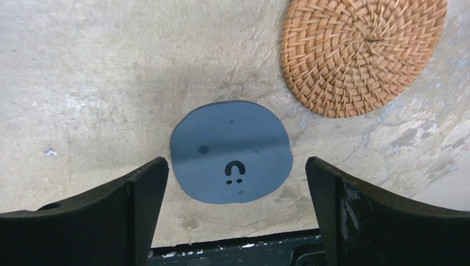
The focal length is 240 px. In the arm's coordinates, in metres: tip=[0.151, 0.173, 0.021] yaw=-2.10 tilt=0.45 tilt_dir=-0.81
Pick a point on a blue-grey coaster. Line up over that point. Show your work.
Blue-grey coaster: at (230, 148)
Going straight down, the gripper lands at: (234, 152)
Offset right in the image ~ -0.002 m
Offset up in the image ~ 0.003 m
Image right, in the arm's axes = (cos(yaw), sin(yaw)) = (cos(-2.10), sin(-2.10)) = (-0.505, -0.863)
Image up, in the arm's axes = (-sin(yaw), cos(yaw)) = (0.863, -0.505)
Move = offset right * image right + offset up * image up = -0.002 * (-0.505, -0.863) + 0.003 * (0.863, -0.505) = (0.004, 0.000) m
Target = tip + move = (0.151, 0.173) + (0.004, 0.000) = (0.155, 0.173) m
Length of the move = sqrt(0.004**2 + 0.000**2) = 0.004 m
Lined up before moving (within 0.02 m)? 0.004 < 0.02, so yes
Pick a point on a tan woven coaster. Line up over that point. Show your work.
Tan woven coaster: at (359, 44)
Going straight down, the gripper lands at: (234, 152)
Offset right in the image ~ 0.073 m
Offset up in the image ~ 0.067 m
Image right, in the arm's axes = (cos(yaw), sin(yaw)) = (cos(-2.10), sin(-2.10)) = (-0.505, -0.863)
Image up, in the arm's axes = (-sin(yaw), cos(yaw)) = (0.863, -0.505)
Move = offset right * image right + offset up * image up = 0.073 * (-0.505, -0.863) + 0.067 * (0.863, -0.505) = (0.021, -0.097) m
Target = tip + move = (0.151, 0.173) + (0.021, -0.097) = (0.172, 0.076) m
Length of the move = sqrt(0.021**2 + (-0.097)**2) = 0.099 m
Lined up before moving (within 0.02 m)? 0.099 >= 0.02, so no
